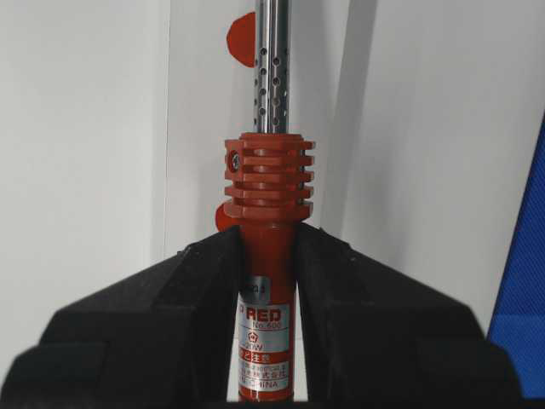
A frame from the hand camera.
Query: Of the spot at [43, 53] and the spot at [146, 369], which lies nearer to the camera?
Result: the spot at [146, 369]
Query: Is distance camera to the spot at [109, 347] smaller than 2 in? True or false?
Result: false
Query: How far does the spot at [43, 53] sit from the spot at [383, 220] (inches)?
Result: 5.6 in
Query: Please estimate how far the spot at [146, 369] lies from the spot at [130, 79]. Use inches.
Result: 5.8 in
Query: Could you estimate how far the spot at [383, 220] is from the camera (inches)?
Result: 8.9 in
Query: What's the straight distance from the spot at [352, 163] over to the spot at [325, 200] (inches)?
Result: 0.7 in
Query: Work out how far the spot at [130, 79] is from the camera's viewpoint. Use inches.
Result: 7.8 in
